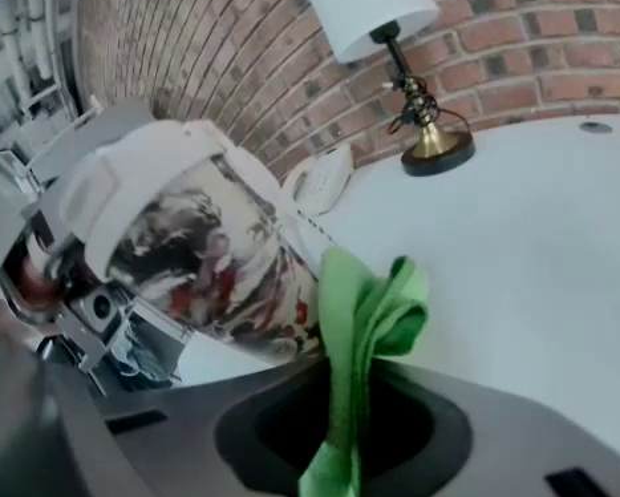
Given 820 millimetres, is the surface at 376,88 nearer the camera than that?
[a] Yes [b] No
[a] Yes
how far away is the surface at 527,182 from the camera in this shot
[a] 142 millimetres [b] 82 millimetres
[a] 142 millimetres
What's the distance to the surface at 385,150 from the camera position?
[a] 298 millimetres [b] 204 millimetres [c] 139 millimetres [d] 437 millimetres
[d] 437 millimetres
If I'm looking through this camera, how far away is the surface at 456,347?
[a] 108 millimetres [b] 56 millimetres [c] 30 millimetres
[a] 108 millimetres
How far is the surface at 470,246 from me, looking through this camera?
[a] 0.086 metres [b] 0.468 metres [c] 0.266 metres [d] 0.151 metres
[d] 0.151 metres
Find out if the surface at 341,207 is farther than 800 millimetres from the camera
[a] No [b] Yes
[a] No
